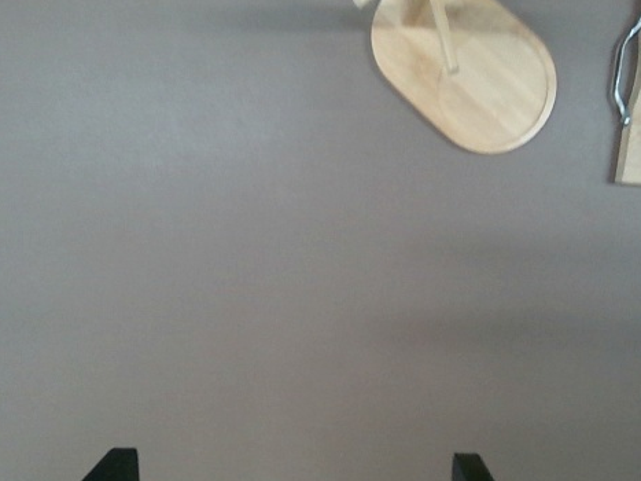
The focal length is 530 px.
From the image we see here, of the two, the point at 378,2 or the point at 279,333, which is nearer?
the point at 378,2

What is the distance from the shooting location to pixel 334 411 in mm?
645

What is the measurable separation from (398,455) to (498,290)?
24.0 cm

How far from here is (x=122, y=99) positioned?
2.001 ft

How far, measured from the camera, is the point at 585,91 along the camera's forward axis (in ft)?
1.937

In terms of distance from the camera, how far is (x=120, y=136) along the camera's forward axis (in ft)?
2.017

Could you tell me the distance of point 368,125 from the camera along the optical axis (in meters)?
0.603

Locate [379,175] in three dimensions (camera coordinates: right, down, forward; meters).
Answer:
(0.067, -0.073, 0.610)

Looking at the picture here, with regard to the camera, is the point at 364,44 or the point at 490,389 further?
the point at 490,389

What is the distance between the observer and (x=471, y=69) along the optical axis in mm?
584

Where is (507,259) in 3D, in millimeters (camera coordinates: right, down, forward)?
(217, 22, 615)

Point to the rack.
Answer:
[463,55]

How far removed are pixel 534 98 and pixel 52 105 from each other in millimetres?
535

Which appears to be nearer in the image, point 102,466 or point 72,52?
point 102,466

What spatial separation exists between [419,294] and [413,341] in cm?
5.8

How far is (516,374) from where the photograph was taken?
0.631 meters

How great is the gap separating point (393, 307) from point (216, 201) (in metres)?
0.240

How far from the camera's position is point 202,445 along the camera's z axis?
0.656 meters
